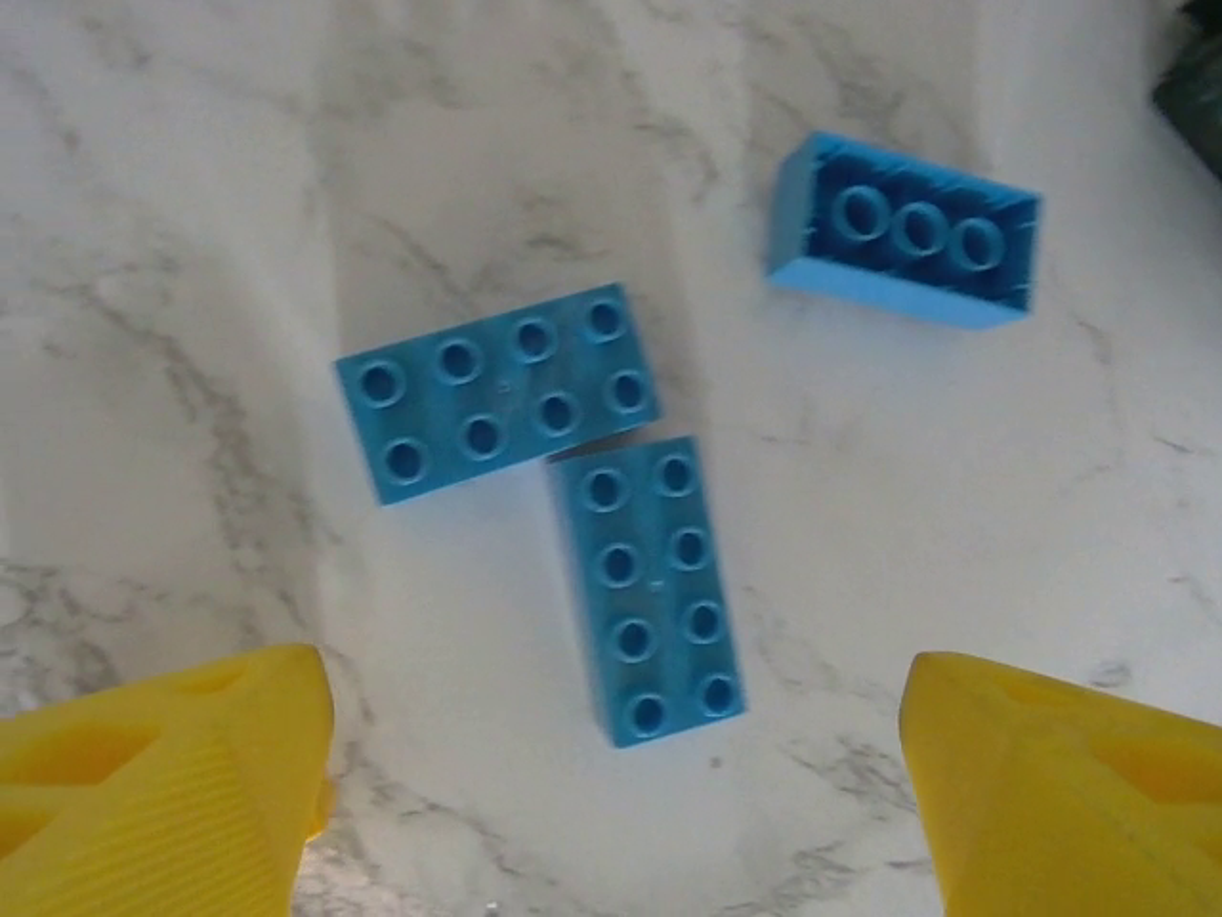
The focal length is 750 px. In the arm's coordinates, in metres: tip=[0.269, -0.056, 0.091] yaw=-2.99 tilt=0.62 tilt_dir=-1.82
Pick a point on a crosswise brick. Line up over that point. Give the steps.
Crosswise brick: pixel (503, 390)
Going straight down, the gripper lands at: (522, 599)
Error right in the picture ~ -0.008 m
Error up in the picture ~ 0.046 m
Picture right, in the arm's axes = (cos(yaw), sin(yaw)) = (cos(-2.99), sin(-2.99)) = (-0.989, -0.151)
Picture up, in the arm's axes = (-sin(yaw), cos(yaw)) = (0.151, -0.989)
Move = error right * picture right + error up * picture up = -0.008 * (-0.989, -0.151) + 0.046 * (0.151, -0.989) = (0.015, -0.044) m
Target = tip + move = (0.269, -0.056) + (0.015, -0.044) = (0.284, -0.100) m
Distance to move = sqrt(0.015**2 + (-0.044)**2) = 0.046 m
Lined up already (within 0.02 m)? 0.046 >= 0.02, so no
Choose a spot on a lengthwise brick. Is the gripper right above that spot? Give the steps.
Lengthwise brick: pixel (650, 583)
Going straight down, the gripper lands at: (522, 599)
Error right in the picture ~ 0.024 m
Error up in the picture ~ 0.005 m
Picture right, in the arm's axes = (cos(yaw), sin(yaw)) = (cos(-2.99), sin(-2.99)) = (-0.989, -0.151)
Picture up, in the arm's axes = (-sin(yaw), cos(yaw)) = (0.151, -0.989)
Move = error right * picture right + error up * picture up = 0.024 * (-0.989, -0.151) + 0.005 * (0.151, -0.989) = (-0.023, -0.009) m
Target = tip + move = (0.269, -0.056) + (-0.023, -0.009) = (0.246, -0.065) m
Distance to move = sqrt((-0.023)**2 + (-0.009)**2) = 0.025 m
Lined up (within 0.02 m)? 0.025 >= 0.02, so no
